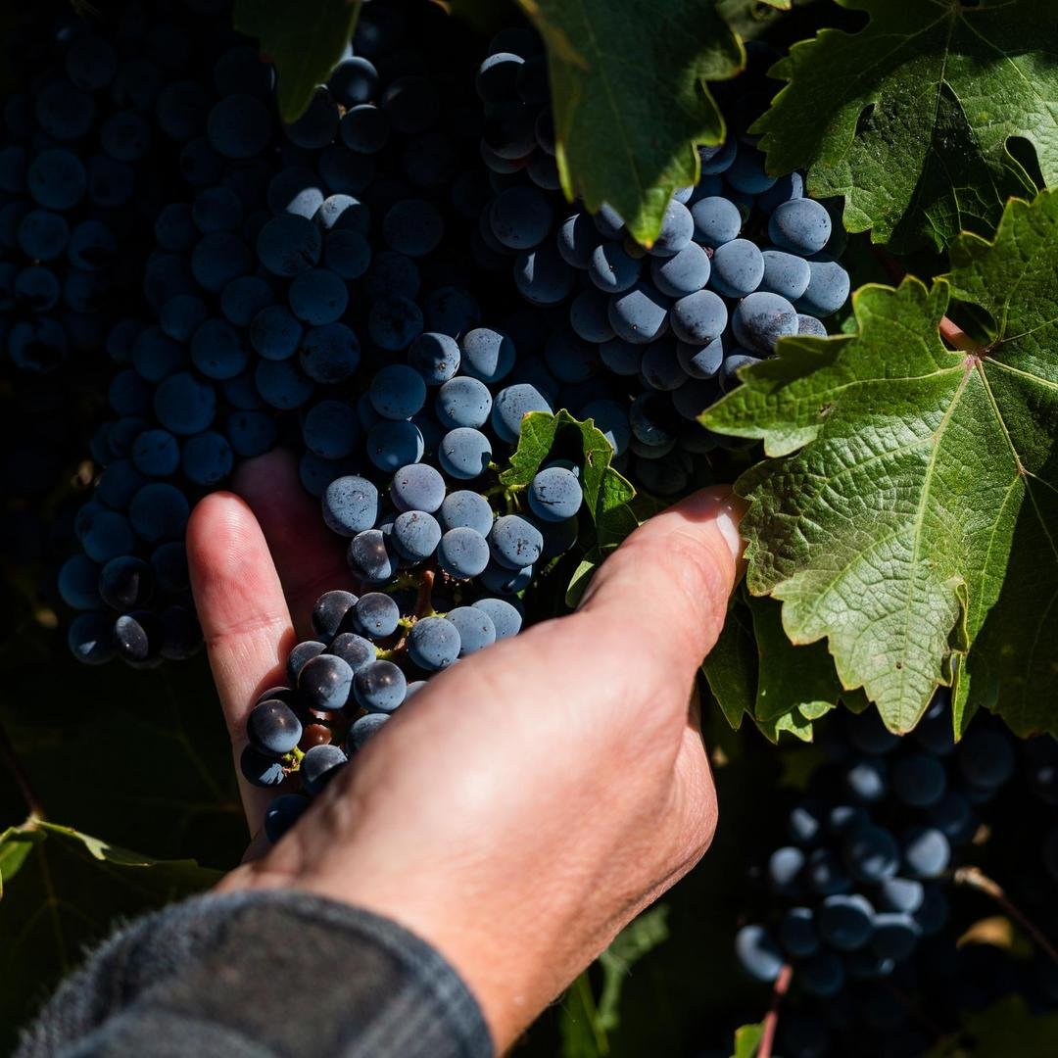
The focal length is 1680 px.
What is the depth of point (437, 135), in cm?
37.4
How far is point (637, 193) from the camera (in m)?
0.330
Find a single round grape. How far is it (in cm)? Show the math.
Position in the image: (800, 226)
Endpoints: (768, 222), (830, 229)
Size in the image = sqrt((830 - 768)^2 + (229 - 222)^2) = 62 px
Physical size ≈ 1.3 cm
Distance = focal length * physical size / size in the image = 1680 * 1.3 / 62 = 35.2 cm
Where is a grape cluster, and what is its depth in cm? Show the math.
Position in the image: (657, 291)
Endpoints: (476, 84), (745, 364)
Size in the image = sqrt((745 - 476)^2 + (364 - 84)^2) = 388 px
Physical size ≈ 8.3 cm
Distance = focal length * physical size / size in the image = 1680 * 8.3 / 388 = 35.9 cm
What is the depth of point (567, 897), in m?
0.333
